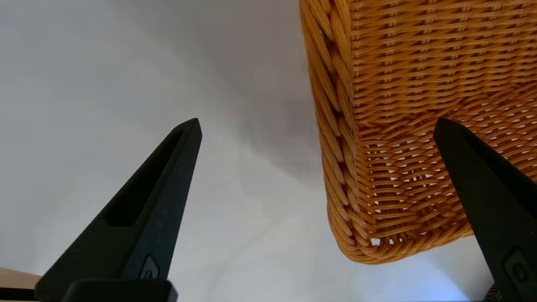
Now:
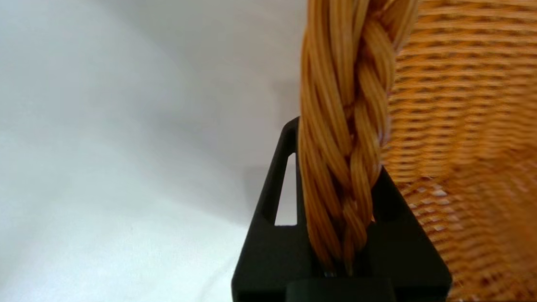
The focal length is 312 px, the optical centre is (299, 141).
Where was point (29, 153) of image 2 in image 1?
[93, 89]
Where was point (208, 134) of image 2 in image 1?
[241, 86]
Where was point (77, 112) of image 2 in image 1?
[138, 55]
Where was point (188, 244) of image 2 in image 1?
[212, 193]
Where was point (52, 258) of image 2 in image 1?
[94, 194]
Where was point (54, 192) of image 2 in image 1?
[107, 129]
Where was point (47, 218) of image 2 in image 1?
[97, 153]
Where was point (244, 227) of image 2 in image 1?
[261, 181]
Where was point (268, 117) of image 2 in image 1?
[293, 75]
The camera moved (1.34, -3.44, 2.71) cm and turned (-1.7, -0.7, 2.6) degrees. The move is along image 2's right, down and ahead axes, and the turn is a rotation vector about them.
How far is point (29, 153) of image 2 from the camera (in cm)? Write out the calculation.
In image 1: (93, 89)
Lens distortion: small
Without the rotation = (93, 89) rotated by (1.7, 0.7, -2.6) degrees = (95, 89)
Shift in x = 95 - 29 = 66 px
Pixels from centre = 95 - 299 = -204 px
Depth = (focal length * move right - pixels from centre * move ahead) / shift = (312 * 1.34 - (-204) * 2.71) / 66 = (418.08 - (-552.84)) / 66 = 970.92 / 66 = 14.7 cm
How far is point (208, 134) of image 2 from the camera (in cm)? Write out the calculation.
In image 1: (241, 86)
Lens distortion: small
Without the rotation = (241, 86) rotated by (1.7, 0.7, -2.6) degrees = (242, 79)
Shift in y = 79 - 134 = -55 px
Pixels from centre = 79 - 141 = -62 px
Depth = (focal length * move down - pixels from centre * move ahead) / shift = (312 * (-3.44) - (-62) * 2.71) / (-55) = (-1073.28 - (-168.02)) / (-55) = -905.26 / (-55) = 16.5 cm
